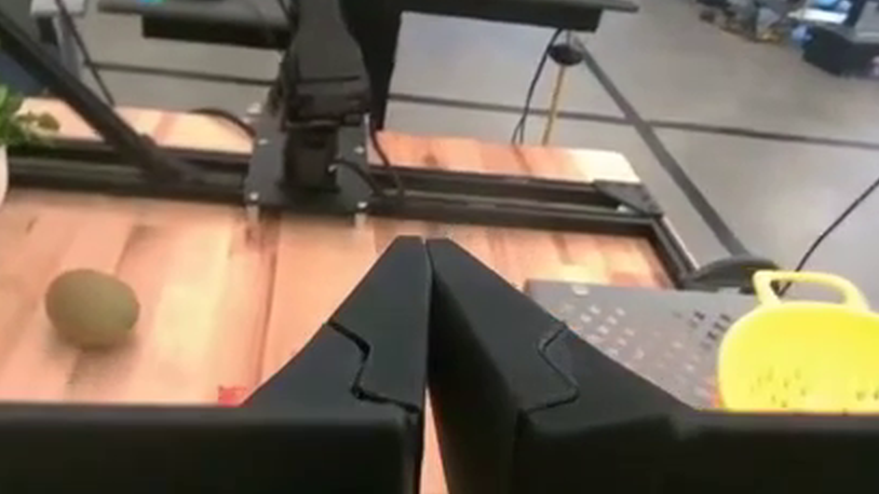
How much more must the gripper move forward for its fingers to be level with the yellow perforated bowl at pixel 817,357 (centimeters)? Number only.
17.3
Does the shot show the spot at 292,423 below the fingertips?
Yes.
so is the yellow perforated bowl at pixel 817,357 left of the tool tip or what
No.
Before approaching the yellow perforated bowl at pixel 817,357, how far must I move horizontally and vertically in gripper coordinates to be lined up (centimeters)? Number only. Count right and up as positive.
(19.6, -14.9)
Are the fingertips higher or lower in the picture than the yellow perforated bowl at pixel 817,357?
Higher.
